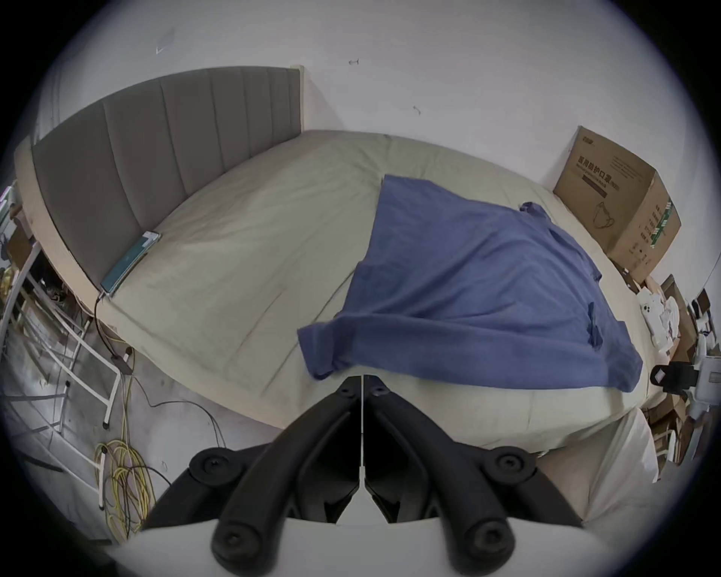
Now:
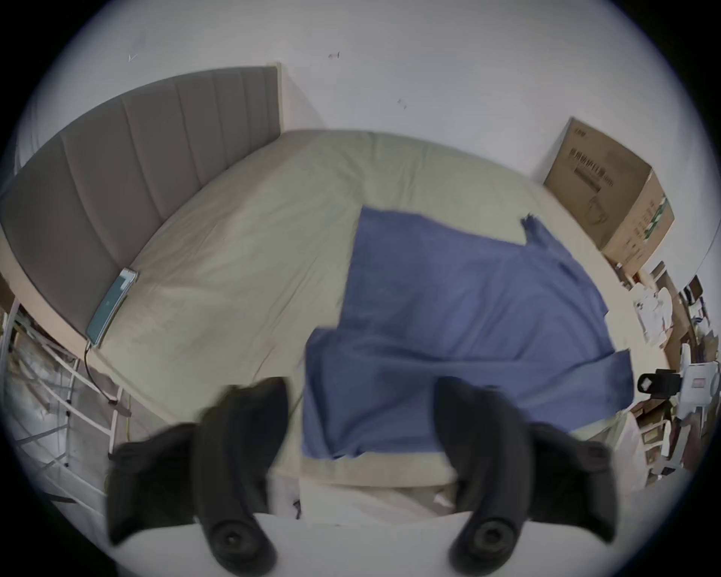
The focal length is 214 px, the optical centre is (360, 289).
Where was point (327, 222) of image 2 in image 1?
[343, 199]
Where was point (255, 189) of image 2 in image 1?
[277, 173]
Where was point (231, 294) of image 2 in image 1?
[250, 248]
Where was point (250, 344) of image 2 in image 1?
[263, 286]
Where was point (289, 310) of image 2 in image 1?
[304, 261]
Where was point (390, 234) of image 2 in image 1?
[400, 211]
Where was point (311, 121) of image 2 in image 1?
[330, 123]
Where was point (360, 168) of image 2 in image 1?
[375, 162]
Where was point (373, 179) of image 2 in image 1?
[387, 171]
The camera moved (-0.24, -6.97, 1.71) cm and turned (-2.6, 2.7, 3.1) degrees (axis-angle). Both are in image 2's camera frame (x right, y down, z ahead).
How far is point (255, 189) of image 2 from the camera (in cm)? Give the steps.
Same point in image 1: (277, 173)
Lens distortion: too large to triangulate
Estimated depth ≈ 43.1 cm
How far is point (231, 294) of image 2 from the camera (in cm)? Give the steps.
Same point in image 1: (250, 248)
Lens distortion: too large to triangulate
Estimated depth ≈ 25.6 cm
